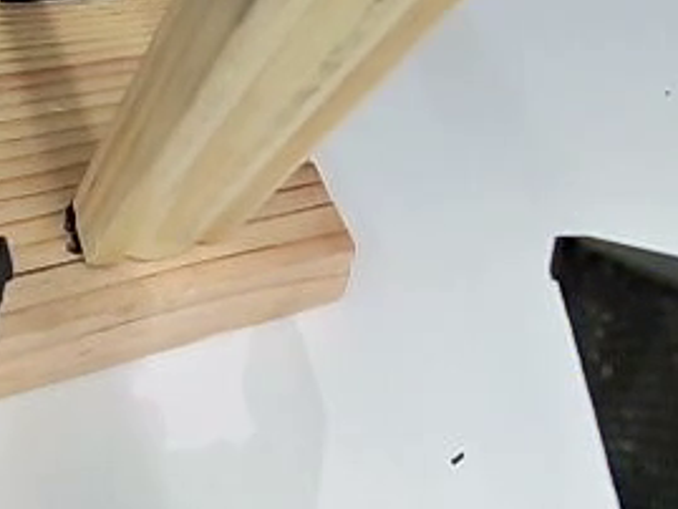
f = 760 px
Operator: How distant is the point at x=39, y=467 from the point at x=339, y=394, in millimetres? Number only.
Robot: 72
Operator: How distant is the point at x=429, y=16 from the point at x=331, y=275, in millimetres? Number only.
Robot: 104
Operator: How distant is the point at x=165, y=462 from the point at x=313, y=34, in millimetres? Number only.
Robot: 112
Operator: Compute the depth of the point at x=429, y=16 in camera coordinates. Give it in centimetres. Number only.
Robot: 10.1
